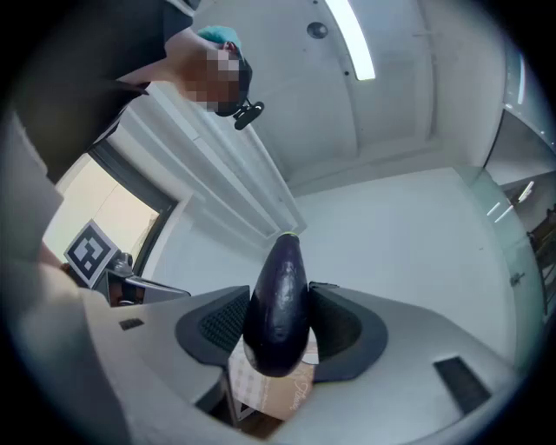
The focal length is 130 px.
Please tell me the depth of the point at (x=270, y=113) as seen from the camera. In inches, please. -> 64.6 in
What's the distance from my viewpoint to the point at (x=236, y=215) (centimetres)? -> 127.8 cm
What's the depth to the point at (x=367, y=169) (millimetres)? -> 1686 mm
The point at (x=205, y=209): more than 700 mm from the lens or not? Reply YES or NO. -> YES
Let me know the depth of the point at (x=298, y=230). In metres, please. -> 1.521 m
